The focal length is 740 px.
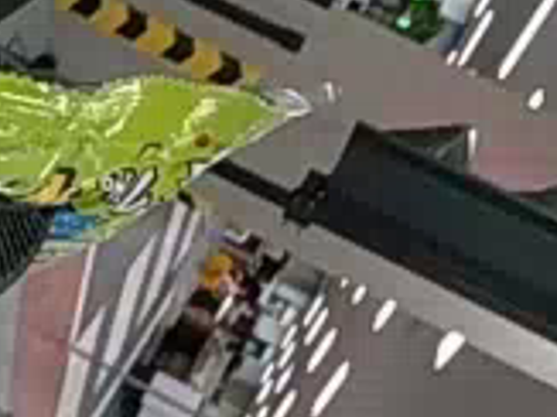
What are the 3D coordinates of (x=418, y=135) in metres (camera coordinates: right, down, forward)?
(0.379, -0.201, 1.994)

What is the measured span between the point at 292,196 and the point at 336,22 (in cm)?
151.6

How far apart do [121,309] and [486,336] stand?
4.932 metres

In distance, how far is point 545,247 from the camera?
1816 mm

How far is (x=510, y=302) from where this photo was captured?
1.871m

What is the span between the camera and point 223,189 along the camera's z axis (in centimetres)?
293.4

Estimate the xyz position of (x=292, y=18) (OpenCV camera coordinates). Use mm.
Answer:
(59, -802, 3086)

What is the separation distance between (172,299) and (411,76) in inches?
308.60

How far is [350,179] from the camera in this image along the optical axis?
186.2cm

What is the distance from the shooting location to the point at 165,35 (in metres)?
2.621

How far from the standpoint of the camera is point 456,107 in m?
2.953

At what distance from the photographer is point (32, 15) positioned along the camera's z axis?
8.370 feet

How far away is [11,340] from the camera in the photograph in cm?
426.4

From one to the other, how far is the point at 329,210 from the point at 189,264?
870.3 cm

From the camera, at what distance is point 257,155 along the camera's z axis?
2749mm

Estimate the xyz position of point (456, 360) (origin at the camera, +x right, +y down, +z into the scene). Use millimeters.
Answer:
(1427, 1213, 5990)

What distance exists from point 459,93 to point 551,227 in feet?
4.396
